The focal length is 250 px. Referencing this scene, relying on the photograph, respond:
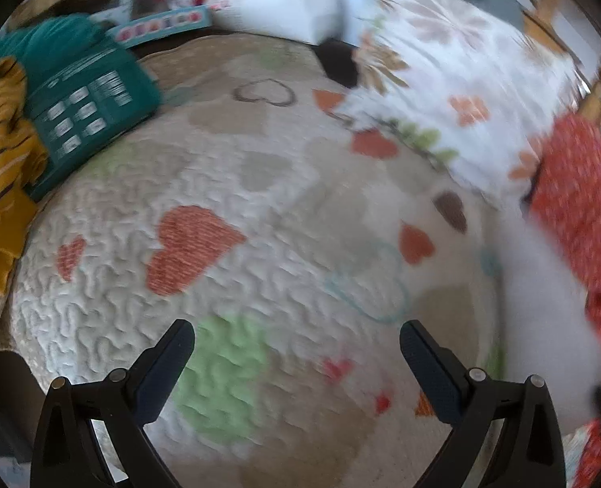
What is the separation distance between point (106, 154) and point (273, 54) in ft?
1.42

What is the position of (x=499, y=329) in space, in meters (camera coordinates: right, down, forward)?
(0.261, 0.110, 0.232)

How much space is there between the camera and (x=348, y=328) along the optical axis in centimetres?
20.3

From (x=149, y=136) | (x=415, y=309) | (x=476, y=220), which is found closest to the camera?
(x=415, y=309)

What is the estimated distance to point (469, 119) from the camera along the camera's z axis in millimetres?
311

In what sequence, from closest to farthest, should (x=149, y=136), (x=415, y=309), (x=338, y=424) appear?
(x=338, y=424)
(x=415, y=309)
(x=149, y=136)

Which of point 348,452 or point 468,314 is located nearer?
point 348,452

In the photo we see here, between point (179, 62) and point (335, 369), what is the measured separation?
0.51 m

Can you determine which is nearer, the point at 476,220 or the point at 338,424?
the point at 338,424

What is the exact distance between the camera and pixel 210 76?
35.9 cm

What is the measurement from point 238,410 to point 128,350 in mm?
96

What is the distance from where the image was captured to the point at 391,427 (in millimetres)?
157

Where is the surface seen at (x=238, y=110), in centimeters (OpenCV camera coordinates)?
(-9.2, -20.1, 32.5)

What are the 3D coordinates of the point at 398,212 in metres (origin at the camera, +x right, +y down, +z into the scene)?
(0.126, -0.041, 0.301)

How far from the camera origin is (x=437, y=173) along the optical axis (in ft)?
1.20

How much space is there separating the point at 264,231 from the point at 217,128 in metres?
0.17

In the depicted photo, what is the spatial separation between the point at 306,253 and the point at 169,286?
0.13 metres

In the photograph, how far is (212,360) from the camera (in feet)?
0.52

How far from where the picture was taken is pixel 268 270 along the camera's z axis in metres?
0.21

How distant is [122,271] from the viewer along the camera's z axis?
17.3 cm

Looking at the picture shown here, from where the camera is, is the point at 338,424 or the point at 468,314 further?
the point at 468,314

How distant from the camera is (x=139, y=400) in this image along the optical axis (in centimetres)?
5.2

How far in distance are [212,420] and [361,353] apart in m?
0.13
